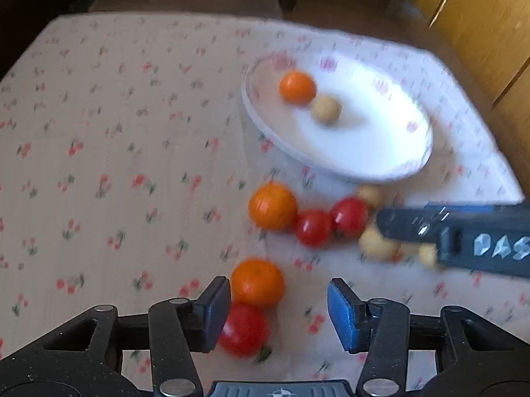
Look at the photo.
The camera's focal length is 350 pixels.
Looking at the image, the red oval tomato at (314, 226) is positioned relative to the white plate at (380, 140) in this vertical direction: down.
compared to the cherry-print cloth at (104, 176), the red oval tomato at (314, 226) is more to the right in this shot.
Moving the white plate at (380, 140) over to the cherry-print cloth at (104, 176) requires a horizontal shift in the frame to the left.
